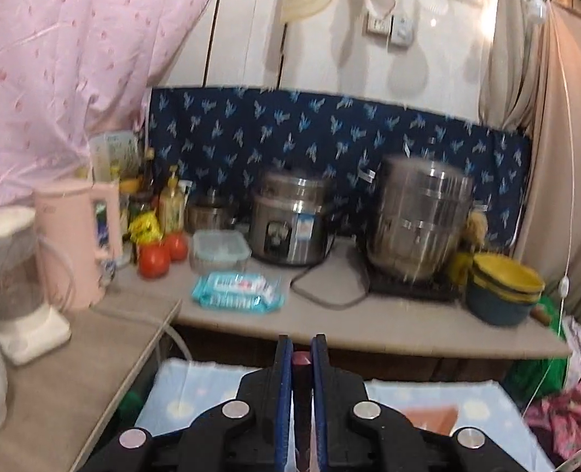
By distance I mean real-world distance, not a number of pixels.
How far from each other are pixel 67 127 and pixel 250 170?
2.160 ft

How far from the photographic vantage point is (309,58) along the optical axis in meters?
1.137

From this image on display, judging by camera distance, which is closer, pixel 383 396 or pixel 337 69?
pixel 383 396

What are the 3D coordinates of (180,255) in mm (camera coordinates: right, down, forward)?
(-306, 52, 904)

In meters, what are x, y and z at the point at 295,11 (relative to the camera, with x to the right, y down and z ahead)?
(0.008, -0.718, 0.904)

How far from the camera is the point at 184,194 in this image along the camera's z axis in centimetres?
108.1

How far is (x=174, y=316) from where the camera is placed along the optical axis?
2.120 feet

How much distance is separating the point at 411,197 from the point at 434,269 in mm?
222

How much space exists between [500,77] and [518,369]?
107.6cm

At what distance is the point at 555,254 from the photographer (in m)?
1.003

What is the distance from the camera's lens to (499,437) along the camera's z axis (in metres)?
0.441

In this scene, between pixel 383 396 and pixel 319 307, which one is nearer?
pixel 383 396

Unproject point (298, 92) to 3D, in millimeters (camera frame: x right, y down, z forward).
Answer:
(26, -491, 1074)

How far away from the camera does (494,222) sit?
1059 millimetres

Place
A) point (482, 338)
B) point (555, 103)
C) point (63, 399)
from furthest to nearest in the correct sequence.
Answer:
point (555, 103) → point (482, 338) → point (63, 399)

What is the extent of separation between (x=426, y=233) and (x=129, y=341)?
727 mm

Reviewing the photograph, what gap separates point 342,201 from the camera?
120.8cm

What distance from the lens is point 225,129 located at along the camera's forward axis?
1.142m

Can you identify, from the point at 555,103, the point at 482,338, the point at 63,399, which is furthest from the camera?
the point at 555,103

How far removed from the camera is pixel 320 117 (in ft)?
3.592

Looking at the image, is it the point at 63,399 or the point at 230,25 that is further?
the point at 230,25

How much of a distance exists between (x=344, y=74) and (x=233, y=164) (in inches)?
21.08

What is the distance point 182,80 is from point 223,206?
55.8 cm
